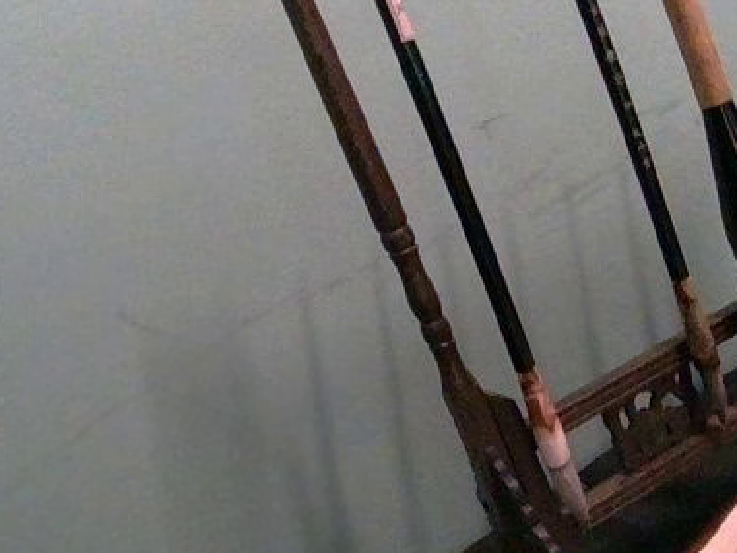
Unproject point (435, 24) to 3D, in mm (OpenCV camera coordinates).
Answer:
(34, -130, 393)

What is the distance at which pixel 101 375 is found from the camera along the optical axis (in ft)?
1.180

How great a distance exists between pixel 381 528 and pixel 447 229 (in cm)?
16.1

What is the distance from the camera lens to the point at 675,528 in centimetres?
30.2

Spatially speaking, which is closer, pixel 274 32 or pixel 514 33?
pixel 274 32

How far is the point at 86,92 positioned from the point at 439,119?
0.169 m

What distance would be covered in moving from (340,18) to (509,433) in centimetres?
21.5

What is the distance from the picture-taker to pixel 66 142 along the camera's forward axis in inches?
13.59

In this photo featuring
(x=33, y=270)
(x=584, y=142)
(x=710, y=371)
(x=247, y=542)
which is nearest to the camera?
(x=710, y=371)

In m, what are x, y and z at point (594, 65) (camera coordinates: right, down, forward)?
(0.123, -0.115, 0.413)

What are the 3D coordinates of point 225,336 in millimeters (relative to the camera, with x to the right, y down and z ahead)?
(-70, 30, 376)

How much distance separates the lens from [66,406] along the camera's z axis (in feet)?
1.167

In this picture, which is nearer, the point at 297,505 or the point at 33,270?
the point at 33,270

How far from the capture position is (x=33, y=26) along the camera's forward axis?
336 millimetres

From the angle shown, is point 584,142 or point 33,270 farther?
point 584,142

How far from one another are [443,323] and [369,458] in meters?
0.160

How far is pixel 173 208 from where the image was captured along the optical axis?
1.193 ft

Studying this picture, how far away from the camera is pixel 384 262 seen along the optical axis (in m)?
0.390

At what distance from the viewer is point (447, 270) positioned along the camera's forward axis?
39.0 cm

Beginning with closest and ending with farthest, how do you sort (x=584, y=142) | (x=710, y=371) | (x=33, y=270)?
(x=710, y=371), (x=33, y=270), (x=584, y=142)

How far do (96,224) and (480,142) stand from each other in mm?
198

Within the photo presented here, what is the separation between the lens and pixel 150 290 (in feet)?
1.193

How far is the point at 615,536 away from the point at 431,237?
0.163 metres
